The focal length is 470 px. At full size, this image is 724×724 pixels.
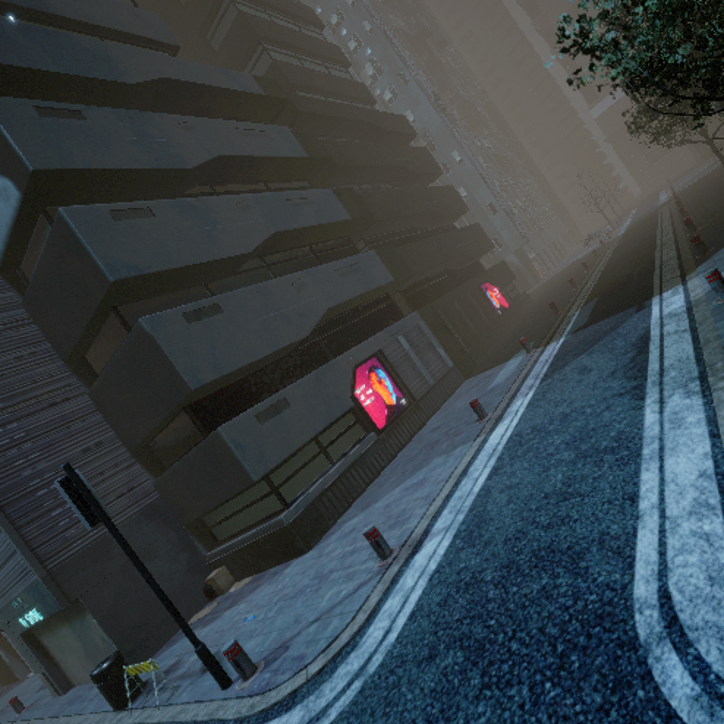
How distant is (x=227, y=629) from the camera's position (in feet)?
31.2

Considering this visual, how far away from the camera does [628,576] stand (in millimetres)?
3712

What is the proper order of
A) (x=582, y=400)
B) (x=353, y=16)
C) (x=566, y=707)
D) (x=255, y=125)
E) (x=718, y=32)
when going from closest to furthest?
(x=566, y=707) → (x=718, y=32) → (x=582, y=400) → (x=255, y=125) → (x=353, y=16)

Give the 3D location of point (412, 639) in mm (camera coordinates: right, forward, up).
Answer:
(559, 4988, -2995)

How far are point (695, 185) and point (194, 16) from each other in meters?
34.1

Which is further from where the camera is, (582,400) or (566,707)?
(582,400)

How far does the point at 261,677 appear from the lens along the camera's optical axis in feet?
21.3

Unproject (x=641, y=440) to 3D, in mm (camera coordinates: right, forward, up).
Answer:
(3464, 5529, -971)

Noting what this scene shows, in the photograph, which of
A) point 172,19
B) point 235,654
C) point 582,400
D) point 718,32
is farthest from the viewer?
point 172,19

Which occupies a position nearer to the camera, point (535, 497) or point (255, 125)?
point (535, 497)

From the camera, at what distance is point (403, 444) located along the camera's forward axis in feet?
47.8

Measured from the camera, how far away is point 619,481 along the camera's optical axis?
5.05m

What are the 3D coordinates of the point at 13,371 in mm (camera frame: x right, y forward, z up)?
(-8766, 12659, -251)

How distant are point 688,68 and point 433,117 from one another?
1792 inches

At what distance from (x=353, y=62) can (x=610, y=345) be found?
47861 mm

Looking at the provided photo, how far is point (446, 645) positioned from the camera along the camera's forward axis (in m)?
4.51

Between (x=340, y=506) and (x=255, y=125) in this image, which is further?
(x=255, y=125)

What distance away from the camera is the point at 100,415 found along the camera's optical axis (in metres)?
13.4

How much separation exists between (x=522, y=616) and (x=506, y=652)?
0.39m

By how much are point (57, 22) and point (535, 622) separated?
2044 centimetres

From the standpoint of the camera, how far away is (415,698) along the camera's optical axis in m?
4.14

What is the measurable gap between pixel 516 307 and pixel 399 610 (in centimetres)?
2487

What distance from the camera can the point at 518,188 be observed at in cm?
5925
